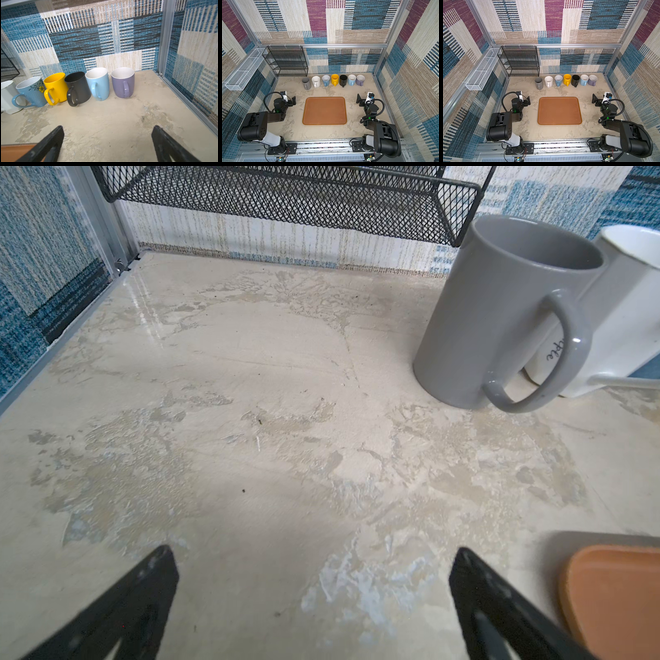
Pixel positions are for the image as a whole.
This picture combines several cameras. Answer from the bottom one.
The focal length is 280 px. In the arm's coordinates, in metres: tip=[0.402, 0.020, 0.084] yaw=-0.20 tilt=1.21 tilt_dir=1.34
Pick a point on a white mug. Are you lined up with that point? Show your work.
White mug: pixel (644, 307)
Spot straight below the gripper: (305, 604)
Gap right in the picture ≈ 0.216 m
Gap up in the picture ≈ 0.137 m
Picture right, in the arm's axes = (cos(yaw), sin(yaw)) = (cos(-0.20), sin(-0.20)) = (0.980, -0.199)
Picture up, in the arm's axes = (-sin(yaw), cos(yaw)) = (0.199, 0.980)
Move = gap right × picture right + gap up × picture up = 0.216 × (0.980, -0.199) + 0.137 × (0.199, 0.980) = (0.239, 0.091) m
New position = tip + move = (0.402, 0.020) + (0.239, 0.091) = (0.641, 0.111) m
Distance to move = √(0.239² + 0.091²) = 0.256 m
Lined up (within 0.02 m)? 0.256 ≥ 0.02, so no
